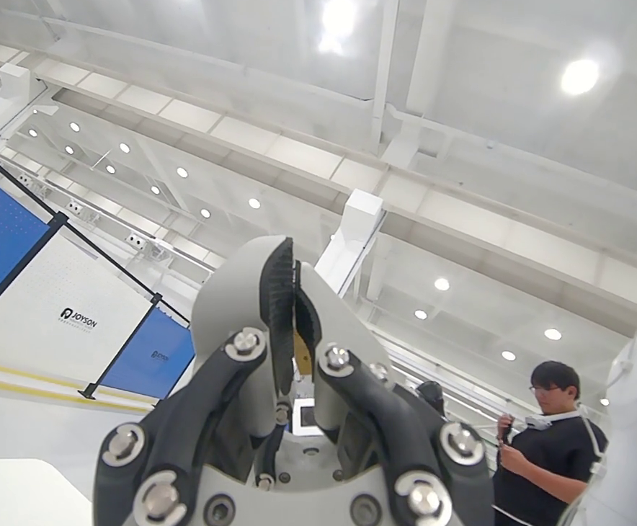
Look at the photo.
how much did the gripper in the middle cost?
can't tell from the photo

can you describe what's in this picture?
a robot gripper with its jaws nearly closed points up into a bright white indoor hall, with white and blue panels on the left and a person standing at the right.

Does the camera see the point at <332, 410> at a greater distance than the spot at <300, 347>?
no

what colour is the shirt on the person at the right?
black

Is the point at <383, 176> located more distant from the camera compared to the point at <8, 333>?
yes

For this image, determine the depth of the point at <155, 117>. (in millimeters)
Depth: 5719 mm.

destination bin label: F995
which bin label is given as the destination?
the destination bin is labelled F995.

